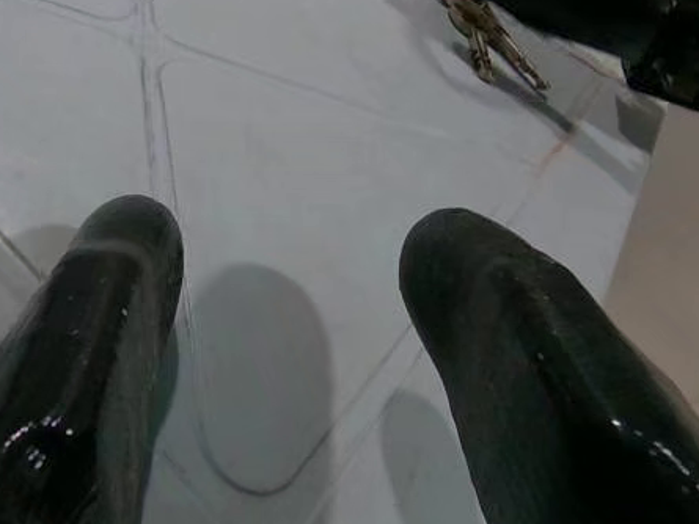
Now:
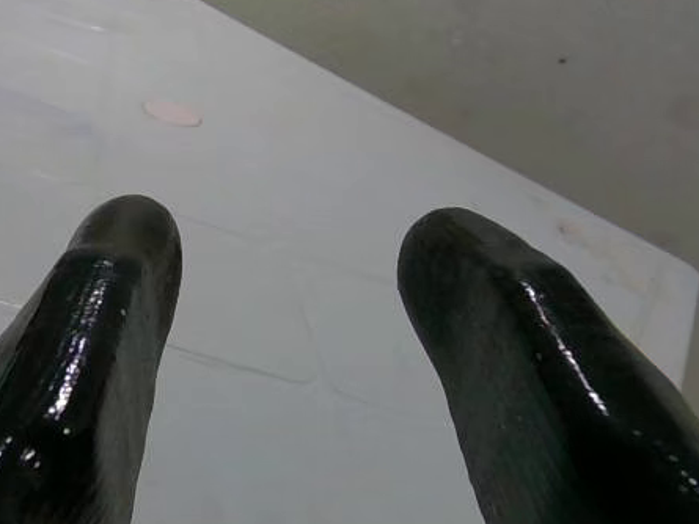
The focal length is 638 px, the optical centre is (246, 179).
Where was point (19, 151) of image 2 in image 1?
out of view
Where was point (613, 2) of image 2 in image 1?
out of view
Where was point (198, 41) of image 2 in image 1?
out of view
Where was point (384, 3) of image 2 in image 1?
out of view
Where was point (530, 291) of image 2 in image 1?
on the gripper
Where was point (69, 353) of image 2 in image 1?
on the gripper
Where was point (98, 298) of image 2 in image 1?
on the gripper
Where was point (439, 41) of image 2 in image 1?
out of view
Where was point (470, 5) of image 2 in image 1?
out of view
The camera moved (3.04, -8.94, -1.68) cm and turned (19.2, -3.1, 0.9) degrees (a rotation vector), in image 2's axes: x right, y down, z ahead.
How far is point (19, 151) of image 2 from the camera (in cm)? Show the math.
Match in image 1: out of view, so can't triangulate
Estimated depth ≈ 39.5 cm
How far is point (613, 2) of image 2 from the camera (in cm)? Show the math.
Match in image 1: out of view, so can't triangulate
Estimated depth ≈ 85.8 cm
